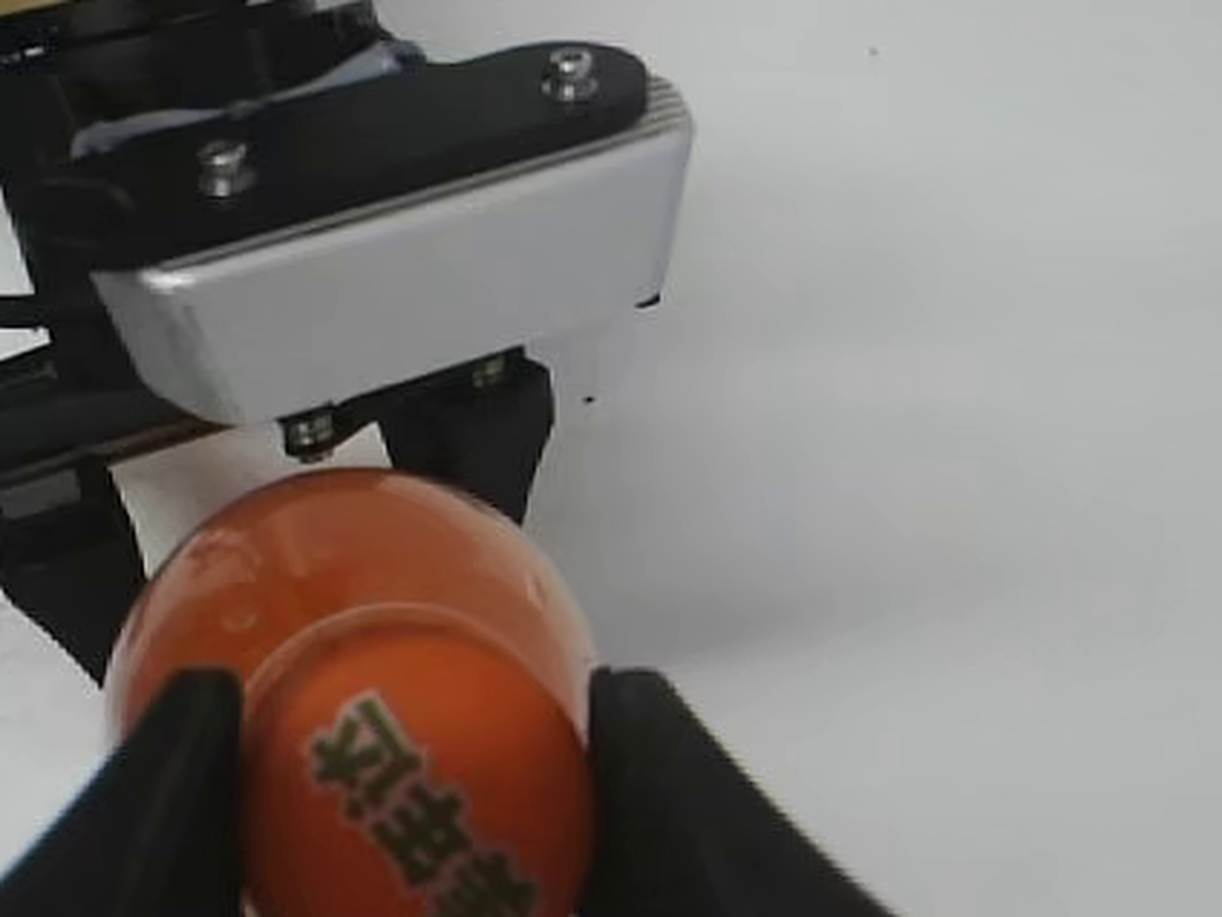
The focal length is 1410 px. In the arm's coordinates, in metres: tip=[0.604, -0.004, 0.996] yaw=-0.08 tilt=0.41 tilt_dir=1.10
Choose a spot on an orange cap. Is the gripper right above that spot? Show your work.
Orange cap: pixel (422, 817)
Spot straight below the gripper: (419, 784)
Error right in the picture ≈ -0.001 m
Error up in the picture ≈ 0.001 m
Picture right, in the arm's axes = (cos(yaw), sin(yaw)) = (cos(-0.08), sin(-0.08)) = (0.997, -0.080)
Picture up, in the arm's axes = (-sin(yaw), cos(yaw)) = (0.080, 0.997)
Move = error right * picture right + error up * picture up = -0.001 * (0.997, -0.080) + 0.001 * (0.080, 0.997) = (-0.001, 0.001) m
New position = tip + move = (0.604, -0.004) + (-0.001, 0.001) = (0.603, -0.003) m
Length of the move = sqrt((-0.001)^2 + 0.001^2) = 0.001 m
Lined up (within 0.02 m)? 0.001 < 0.02, so yes
